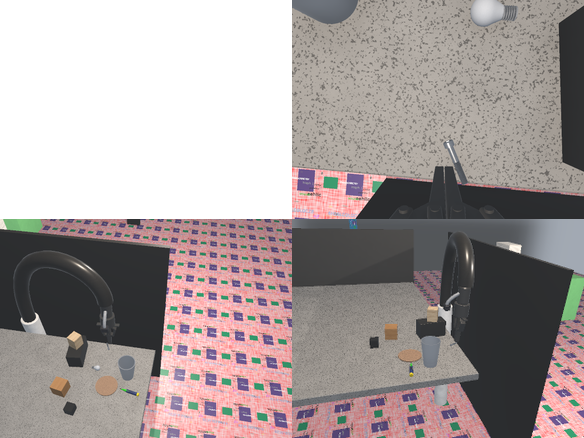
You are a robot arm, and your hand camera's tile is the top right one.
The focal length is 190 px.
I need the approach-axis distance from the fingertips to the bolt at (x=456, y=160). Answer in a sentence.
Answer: The approach-axis offset between the TCP and the bolt at (x=456, y=160) is 1.7 centimeters.
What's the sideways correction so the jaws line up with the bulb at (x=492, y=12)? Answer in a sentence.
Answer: To line the gripper up with the bulb at (x=492, y=12), it needs to move 3.8 centimeters to the right.
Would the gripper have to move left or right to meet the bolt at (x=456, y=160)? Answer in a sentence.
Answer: Compared with the jaws, the bolt at (x=456, y=160) is off to the right.
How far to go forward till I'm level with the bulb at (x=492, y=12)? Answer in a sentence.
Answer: The approach depth from the fingertips to the bulb at (x=492, y=12) is about 1.3 centimeters.
